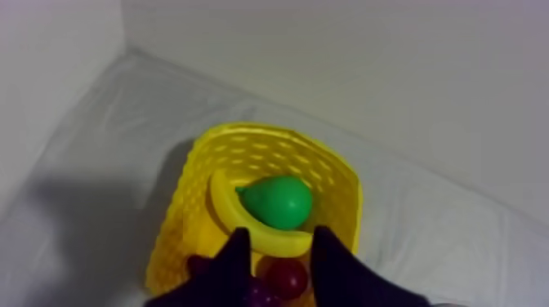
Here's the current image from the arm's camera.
The camera is separated from the pear at pixel (x=278, y=202) by 38.7 cm.
From the lens, the surface at (x=227, y=37) is about 46.5 cm away.
The image puts the small red fruit at pixel (x=287, y=277) at a depth of 34.9 cm.
Taking depth into account, the small red fruit at pixel (x=287, y=277) and the surface at (x=118, y=268) are 21.6 cm apart.
The Euclidean distance from the pear at pixel (x=278, y=202) to the surface at (x=304, y=113) measures 19.9 cm.
The surface at (x=304, y=113) is farther from the camera than the surface at (x=11, y=256) by 21.7 cm.
Between the surface at (x=14, y=64) and the surface at (x=515, y=191), the one that comes first in depth is the surface at (x=14, y=64).
Between the surface at (x=403, y=253) and the surface at (x=118, y=268), the lens is nearest to the surface at (x=118, y=268).
